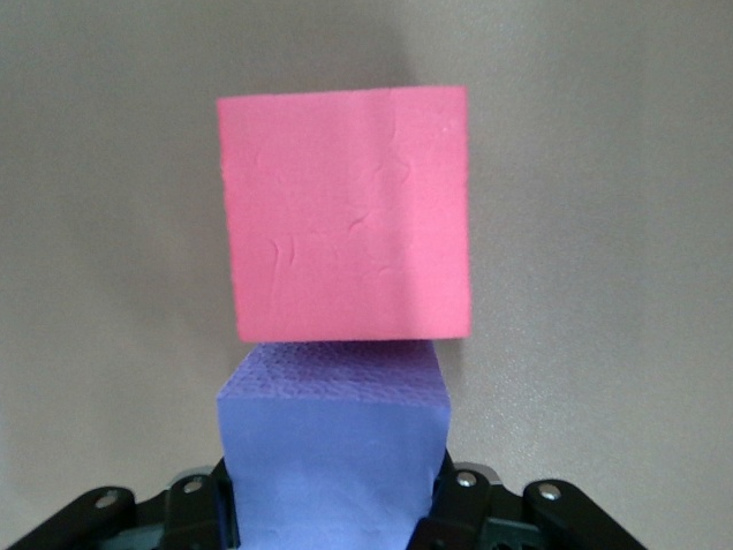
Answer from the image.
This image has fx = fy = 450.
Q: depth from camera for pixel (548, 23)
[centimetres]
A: Around 15.0 centimetres.
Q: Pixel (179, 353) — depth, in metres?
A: The camera is 0.180 metres from pixel (179, 353).
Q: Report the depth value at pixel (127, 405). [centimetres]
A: 18.6 centimetres.
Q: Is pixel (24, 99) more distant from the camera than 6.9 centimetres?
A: Yes.
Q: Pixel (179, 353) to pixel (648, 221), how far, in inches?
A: approx 7.2 inches
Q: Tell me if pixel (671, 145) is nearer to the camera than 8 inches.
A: Yes.
